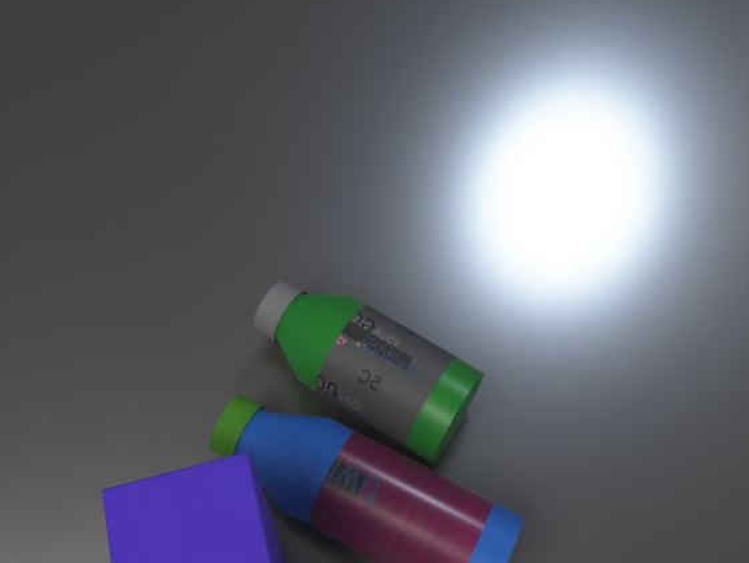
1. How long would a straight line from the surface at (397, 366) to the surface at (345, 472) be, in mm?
55
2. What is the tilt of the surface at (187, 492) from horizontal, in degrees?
0
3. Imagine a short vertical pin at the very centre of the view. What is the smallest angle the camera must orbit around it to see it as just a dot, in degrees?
27
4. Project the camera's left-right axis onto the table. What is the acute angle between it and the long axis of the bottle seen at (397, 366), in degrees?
32
